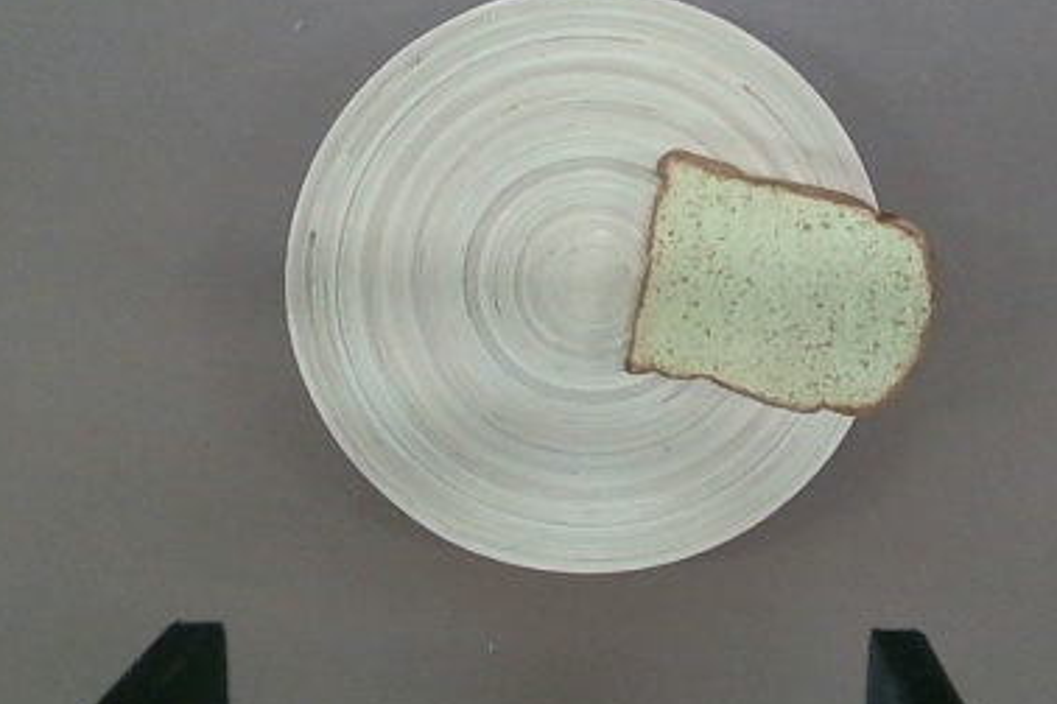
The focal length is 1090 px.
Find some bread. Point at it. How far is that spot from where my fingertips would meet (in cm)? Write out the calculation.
Where the fingertips would meet: pixel (553, 650), depth ≈ 16.4 cm
Bread: pixel (789, 297), depth ≈ 52.7 cm
Forward = object depth - fingertip depth = 52.7 - 16.4 = 36.3 cm
Right of the fingertips ≈ 9.2 cm
Down from the fingertips ≈ -3.5 cm
Distance = sqrt(forward^2 + right^2 + down^2) = sqrt(36.3^2 + 9.2^2 + (-3.5)^2) = 37.6 cm
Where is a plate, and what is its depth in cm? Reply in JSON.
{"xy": [479, 194], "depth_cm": 55.3}
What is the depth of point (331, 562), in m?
0.609
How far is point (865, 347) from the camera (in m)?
0.520
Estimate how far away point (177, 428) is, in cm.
59.4
